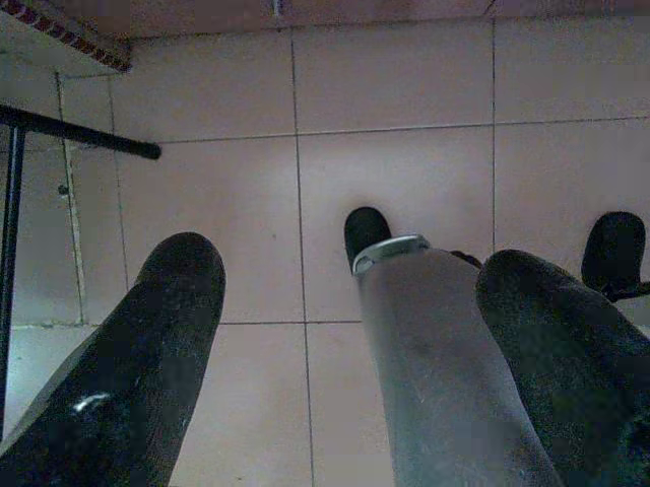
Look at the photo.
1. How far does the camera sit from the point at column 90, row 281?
0.66 m
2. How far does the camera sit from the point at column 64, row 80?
0.62 m
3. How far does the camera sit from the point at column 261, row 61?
0.60 m
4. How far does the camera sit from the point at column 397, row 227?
0.62 m
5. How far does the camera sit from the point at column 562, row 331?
0.07 m
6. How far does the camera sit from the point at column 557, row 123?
0.58 m
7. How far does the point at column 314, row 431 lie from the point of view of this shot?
0.67 m
